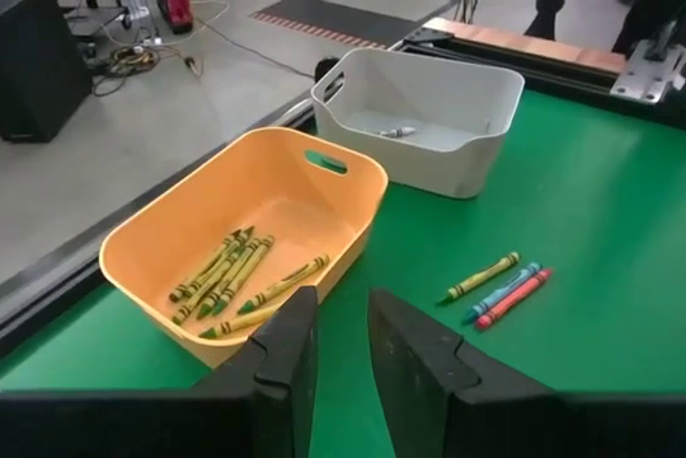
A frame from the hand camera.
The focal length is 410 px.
Poking the blue-green crayon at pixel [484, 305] so it moves away from the image's vertical centre line: right or left side?
left
Does the right side of the frame lie nearer to the pale grey plastic bin at pixel [447, 97] than the left side does?
yes
In the camera view, which side of the blue-green crayon, right or left, faces toward the gripper?
left
